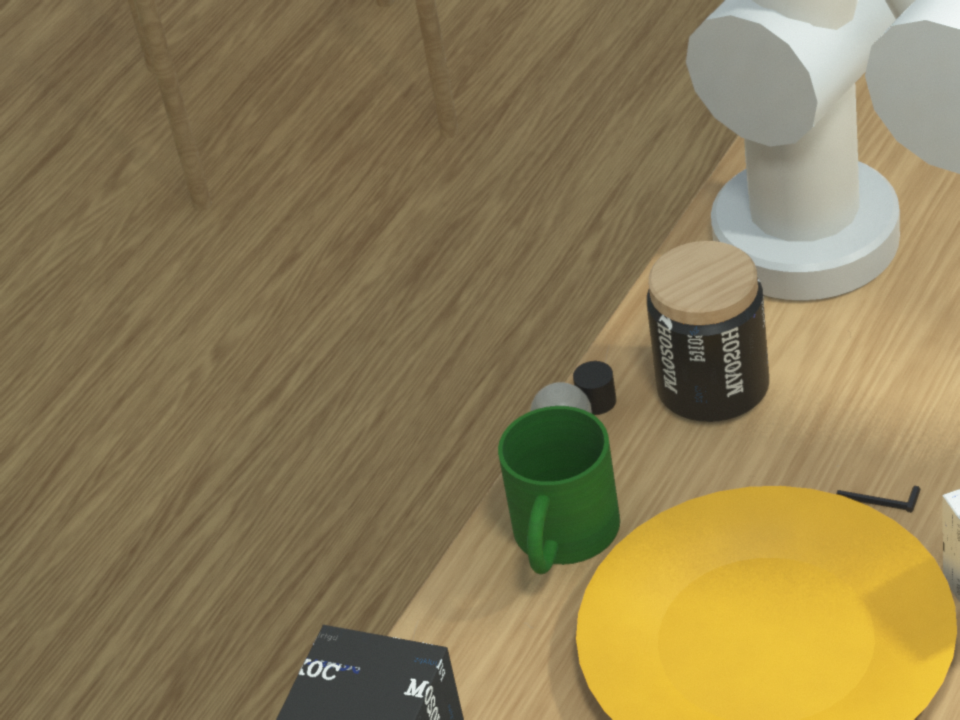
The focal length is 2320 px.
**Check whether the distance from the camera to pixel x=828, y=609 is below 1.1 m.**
no

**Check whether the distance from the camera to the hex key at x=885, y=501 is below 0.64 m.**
no

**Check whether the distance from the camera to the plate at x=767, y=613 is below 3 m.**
yes

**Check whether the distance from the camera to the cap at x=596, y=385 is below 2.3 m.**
yes

